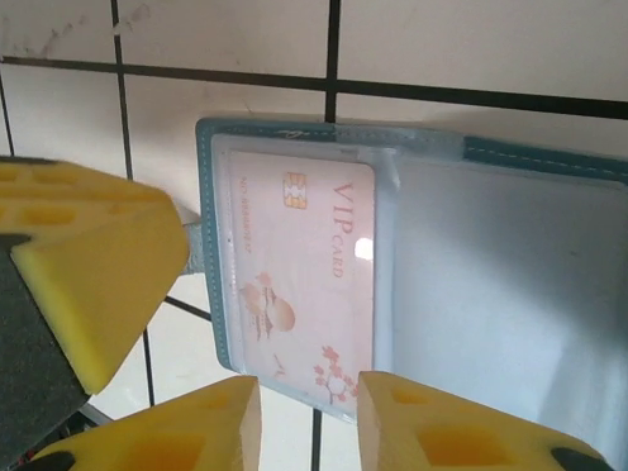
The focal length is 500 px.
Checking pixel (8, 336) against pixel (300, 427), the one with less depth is pixel (8, 336).
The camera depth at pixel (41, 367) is 91 millimeters.
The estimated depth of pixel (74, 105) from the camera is 222 millimeters.
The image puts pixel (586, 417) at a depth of 130 millimeters.
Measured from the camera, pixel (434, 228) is 138 millimeters away.
